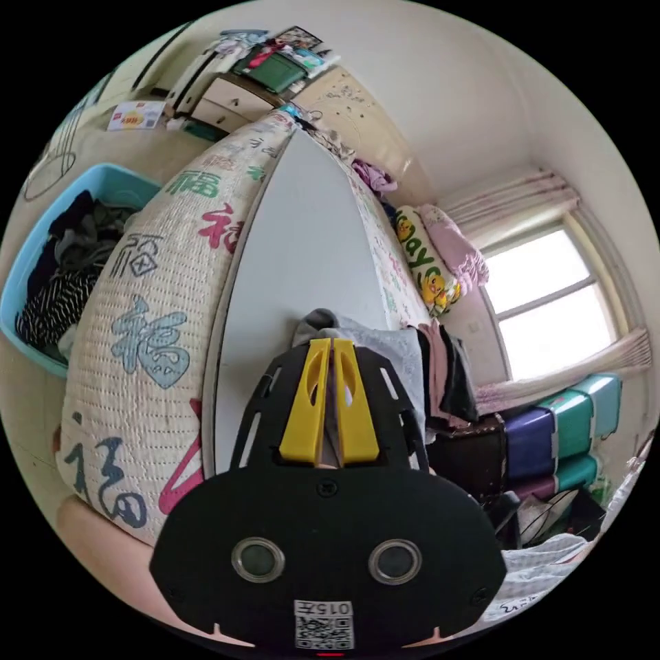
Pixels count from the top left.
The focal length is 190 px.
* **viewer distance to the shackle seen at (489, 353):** Not found
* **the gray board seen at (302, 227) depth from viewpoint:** 1.4ft
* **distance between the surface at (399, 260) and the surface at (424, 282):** 1.3ft
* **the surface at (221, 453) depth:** 0.6ft
